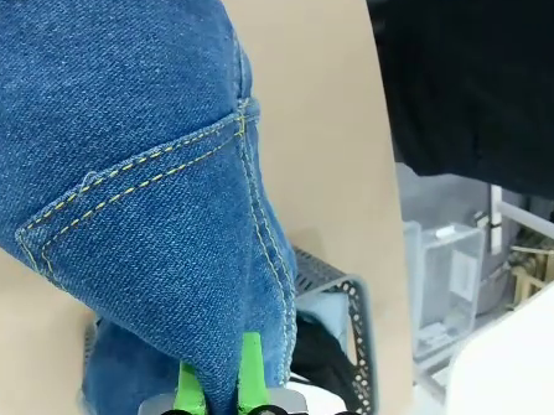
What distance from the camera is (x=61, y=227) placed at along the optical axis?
104 millimetres

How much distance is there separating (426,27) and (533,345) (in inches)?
29.50

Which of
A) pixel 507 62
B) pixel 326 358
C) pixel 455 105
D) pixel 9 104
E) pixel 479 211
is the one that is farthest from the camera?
pixel 479 211

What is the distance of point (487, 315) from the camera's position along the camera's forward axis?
2224 millimetres

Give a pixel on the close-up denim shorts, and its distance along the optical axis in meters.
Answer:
(131, 180), 0.107 meters

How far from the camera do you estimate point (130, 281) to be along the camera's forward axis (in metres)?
0.11

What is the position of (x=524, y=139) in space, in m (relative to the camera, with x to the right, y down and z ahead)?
(0.297, -0.087, 0.483)

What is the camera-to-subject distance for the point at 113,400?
16.5cm

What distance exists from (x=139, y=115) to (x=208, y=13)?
44mm

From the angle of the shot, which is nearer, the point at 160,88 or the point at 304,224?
the point at 160,88

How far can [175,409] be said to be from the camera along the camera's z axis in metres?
0.10

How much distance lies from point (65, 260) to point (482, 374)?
3.040 feet

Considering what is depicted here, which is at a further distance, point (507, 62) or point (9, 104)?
point (507, 62)

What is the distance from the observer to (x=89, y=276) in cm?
10.8

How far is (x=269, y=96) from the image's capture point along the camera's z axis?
48.7 cm

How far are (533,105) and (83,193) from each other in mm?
499

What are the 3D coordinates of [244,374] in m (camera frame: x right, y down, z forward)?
(-0.009, 0.046, 0.118)

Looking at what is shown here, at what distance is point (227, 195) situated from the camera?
0.12 metres
